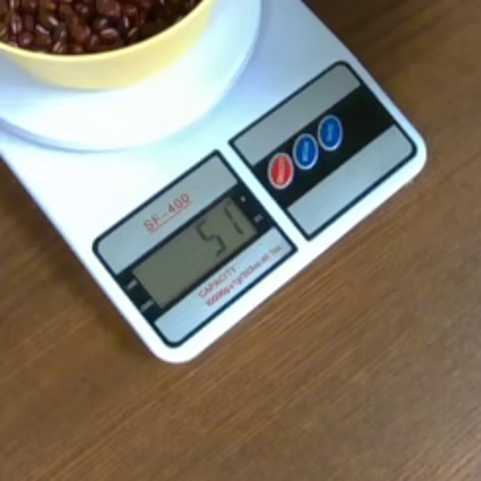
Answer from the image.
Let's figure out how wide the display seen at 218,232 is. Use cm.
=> about 2.1 centimeters
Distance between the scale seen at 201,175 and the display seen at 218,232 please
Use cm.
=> about 2.6 centimeters
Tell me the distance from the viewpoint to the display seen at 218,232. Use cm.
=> about 27.2 centimeters
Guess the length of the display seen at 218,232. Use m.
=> about 0.051 meters
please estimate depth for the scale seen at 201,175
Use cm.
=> about 27.4 centimeters
